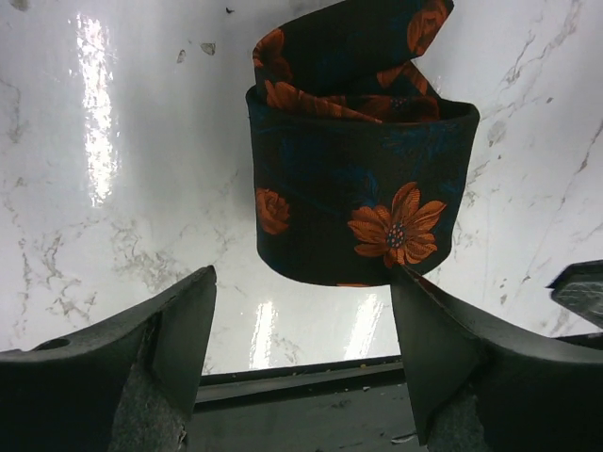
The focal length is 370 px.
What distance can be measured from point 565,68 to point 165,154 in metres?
0.221

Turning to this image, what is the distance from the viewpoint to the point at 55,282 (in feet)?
0.567

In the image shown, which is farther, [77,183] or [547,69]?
[547,69]

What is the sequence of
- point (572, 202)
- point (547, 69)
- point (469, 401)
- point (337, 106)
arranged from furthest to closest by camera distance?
point (572, 202) → point (547, 69) → point (337, 106) → point (469, 401)

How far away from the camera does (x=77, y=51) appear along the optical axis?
0.137 m

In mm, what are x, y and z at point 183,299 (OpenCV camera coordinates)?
(-36, 21, 108)

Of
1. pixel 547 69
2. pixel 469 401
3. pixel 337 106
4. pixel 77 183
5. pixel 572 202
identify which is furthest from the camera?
pixel 572 202

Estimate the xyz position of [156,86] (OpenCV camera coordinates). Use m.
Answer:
(-0.061, -0.058, 0.150)

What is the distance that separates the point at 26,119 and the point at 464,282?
26.3 centimetres

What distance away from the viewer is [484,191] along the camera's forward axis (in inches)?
9.01

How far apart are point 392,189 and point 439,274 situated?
0.457 feet

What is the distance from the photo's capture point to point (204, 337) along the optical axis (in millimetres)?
130

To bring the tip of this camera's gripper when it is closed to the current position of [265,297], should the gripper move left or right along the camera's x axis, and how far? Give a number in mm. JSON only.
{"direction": "left", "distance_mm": 22}

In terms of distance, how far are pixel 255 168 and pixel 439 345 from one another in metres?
0.089

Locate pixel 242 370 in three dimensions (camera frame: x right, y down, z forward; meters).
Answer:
(-0.041, 0.091, 0.234)

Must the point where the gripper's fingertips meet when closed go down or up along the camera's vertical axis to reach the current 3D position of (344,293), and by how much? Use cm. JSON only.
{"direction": "down", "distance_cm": 2.3}

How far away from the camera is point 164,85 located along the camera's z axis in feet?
0.494

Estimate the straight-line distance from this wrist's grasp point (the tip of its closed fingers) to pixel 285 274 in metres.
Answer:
0.008

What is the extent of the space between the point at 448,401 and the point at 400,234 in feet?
0.226

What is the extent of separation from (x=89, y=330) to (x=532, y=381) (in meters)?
0.088

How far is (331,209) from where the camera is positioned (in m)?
0.133

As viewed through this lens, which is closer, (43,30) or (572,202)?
(43,30)

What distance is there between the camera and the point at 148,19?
139 mm

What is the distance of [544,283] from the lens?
0.291 m

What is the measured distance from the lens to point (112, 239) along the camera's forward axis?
172mm

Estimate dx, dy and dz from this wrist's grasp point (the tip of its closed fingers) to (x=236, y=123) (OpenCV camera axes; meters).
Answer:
(-0.030, -0.065, 0.017)
